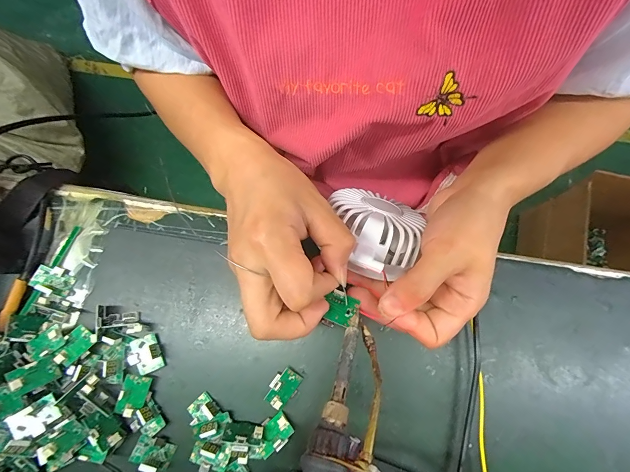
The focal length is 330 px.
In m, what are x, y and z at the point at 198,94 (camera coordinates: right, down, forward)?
(-0.094, -0.114, 0.264)

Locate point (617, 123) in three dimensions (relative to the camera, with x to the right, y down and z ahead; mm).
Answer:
(242, -90, 262)

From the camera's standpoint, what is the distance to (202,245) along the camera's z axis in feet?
1.019

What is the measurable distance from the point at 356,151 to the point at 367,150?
0.037ft

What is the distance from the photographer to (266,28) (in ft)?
0.704

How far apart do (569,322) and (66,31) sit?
1582 mm

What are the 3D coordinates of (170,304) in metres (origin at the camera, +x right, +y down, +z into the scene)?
(-0.132, 0.063, 0.300)

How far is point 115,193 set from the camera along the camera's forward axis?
12.66 inches

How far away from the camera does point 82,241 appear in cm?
30.6

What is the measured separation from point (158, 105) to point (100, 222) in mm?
126

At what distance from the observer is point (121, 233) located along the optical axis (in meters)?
0.313

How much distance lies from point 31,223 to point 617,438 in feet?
1.823

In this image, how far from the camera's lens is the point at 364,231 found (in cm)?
23.0

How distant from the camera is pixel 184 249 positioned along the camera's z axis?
1.016ft

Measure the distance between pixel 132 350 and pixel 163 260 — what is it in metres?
0.081

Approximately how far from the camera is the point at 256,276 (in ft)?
0.612

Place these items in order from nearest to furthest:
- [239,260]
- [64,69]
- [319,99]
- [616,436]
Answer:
[239,260] < [319,99] < [616,436] < [64,69]

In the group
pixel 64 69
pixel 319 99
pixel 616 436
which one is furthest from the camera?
pixel 64 69

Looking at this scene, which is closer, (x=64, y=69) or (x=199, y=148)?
(x=199, y=148)

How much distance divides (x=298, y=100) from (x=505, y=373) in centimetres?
29.2

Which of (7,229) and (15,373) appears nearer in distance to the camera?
(15,373)

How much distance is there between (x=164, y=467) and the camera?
0.872 ft

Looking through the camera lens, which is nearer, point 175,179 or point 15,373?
point 15,373
